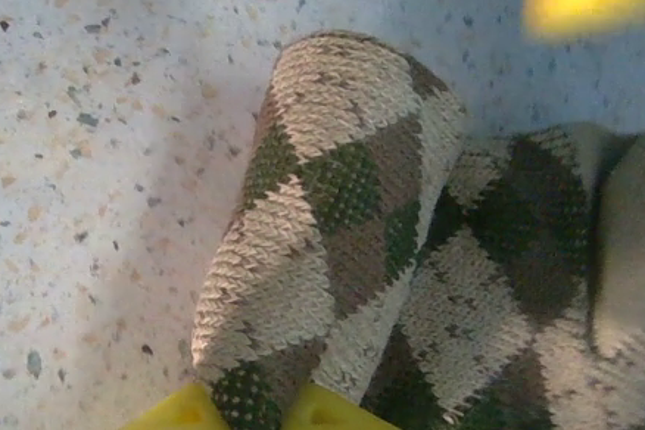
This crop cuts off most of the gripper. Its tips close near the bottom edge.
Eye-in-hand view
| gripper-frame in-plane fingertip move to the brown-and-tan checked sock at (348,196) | right: 1.3 centimeters and up: 3.5 centimeters |
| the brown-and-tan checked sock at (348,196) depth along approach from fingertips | 1.2 centimeters |
